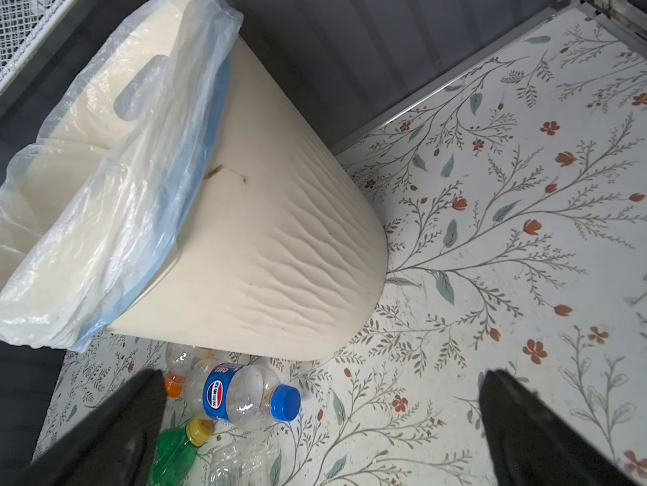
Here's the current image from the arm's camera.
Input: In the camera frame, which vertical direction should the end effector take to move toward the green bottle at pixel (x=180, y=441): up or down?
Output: down
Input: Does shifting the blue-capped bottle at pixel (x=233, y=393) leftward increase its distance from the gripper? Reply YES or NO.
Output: YES
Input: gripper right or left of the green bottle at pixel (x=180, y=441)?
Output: right
